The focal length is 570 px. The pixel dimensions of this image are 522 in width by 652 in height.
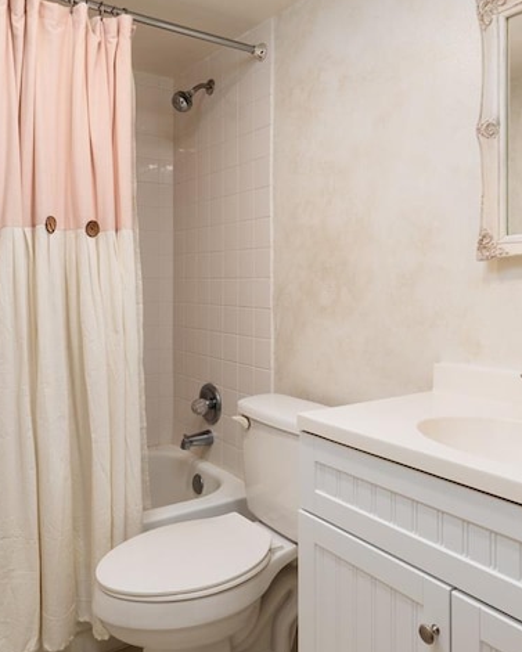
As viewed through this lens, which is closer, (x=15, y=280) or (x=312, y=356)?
(x=15, y=280)

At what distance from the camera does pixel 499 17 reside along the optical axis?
4.39 ft

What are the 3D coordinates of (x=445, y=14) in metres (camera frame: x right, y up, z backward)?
(0.48, 0.82, -1.47)

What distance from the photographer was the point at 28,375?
161 cm

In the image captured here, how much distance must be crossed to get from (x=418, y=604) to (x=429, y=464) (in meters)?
0.25

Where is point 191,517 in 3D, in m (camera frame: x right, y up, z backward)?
(-0.24, -0.64, -1.93)

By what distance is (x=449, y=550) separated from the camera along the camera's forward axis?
94cm

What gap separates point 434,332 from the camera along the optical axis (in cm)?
154

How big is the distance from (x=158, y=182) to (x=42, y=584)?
5.98ft

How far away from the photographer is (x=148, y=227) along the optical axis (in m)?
2.75

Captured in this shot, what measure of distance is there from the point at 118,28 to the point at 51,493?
1.44 metres

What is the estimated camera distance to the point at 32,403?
1638 millimetres

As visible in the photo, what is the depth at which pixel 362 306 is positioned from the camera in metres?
1.76

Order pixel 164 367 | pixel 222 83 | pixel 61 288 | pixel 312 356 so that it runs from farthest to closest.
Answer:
pixel 164 367 > pixel 222 83 > pixel 312 356 > pixel 61 288

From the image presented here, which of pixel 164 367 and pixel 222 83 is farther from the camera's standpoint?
pixel 164 367

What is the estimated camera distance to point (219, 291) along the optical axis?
2441 millimetres

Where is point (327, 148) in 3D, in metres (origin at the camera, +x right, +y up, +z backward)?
(0.22, 0.59, -1.86)

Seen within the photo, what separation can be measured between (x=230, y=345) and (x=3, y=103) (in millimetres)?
1235

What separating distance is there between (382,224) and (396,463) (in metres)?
0.85

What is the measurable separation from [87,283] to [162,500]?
4.35 feet

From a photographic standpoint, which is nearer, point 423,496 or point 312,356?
point 423,496

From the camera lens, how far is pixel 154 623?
4.45 feet

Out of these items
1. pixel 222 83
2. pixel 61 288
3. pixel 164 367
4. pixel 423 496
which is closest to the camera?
pixel 423 496
